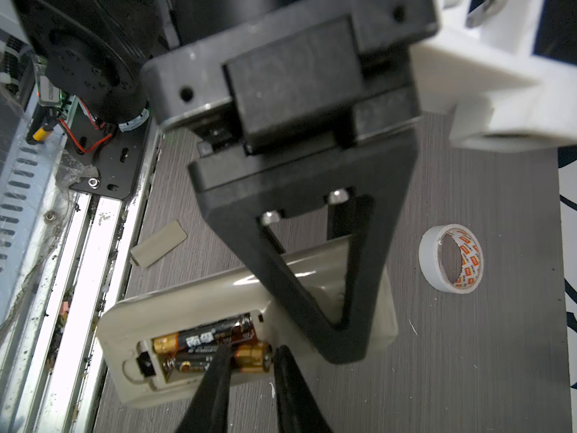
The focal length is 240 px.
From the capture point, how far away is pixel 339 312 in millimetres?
103

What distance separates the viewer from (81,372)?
0.683 feet

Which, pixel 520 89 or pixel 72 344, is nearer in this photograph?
pixel 520 89

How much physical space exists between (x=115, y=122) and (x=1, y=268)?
16.7 cm

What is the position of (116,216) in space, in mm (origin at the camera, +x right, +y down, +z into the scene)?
(-185, 0, 238)

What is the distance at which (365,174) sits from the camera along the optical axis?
2.93 inches

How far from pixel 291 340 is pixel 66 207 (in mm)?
259

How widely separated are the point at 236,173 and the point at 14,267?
27.9cm

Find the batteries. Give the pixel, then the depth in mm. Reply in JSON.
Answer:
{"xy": [209, 336], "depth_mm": 100}

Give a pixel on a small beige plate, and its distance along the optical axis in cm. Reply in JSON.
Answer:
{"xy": [158, 244], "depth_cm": 25.0}

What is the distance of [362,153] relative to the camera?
72 mm

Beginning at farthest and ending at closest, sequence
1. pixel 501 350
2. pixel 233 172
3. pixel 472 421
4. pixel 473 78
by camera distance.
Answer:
pixel 501 350
pixel 472 421
pixel 473 78
pixel 233 172

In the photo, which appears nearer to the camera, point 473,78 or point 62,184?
point 473,78

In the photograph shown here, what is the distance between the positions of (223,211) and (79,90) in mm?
194

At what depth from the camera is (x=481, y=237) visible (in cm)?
44.5

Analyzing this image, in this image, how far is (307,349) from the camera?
105 mm

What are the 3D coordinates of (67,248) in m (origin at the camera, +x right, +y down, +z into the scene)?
(-0.222, 0.030, 0.215)

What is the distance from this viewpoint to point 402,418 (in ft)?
1.121

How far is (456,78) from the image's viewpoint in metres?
0.095
